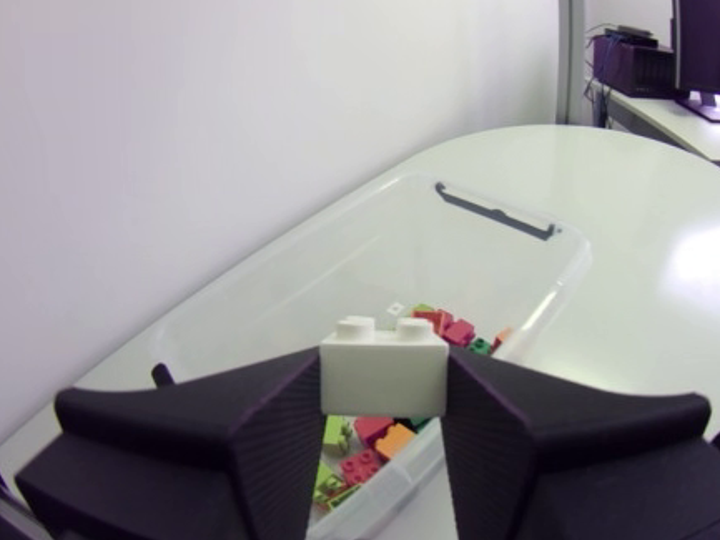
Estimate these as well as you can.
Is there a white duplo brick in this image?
Yes
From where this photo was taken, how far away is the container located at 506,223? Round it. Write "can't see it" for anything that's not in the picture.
About 30 cm
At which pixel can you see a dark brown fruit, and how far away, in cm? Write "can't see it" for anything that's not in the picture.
can't see it
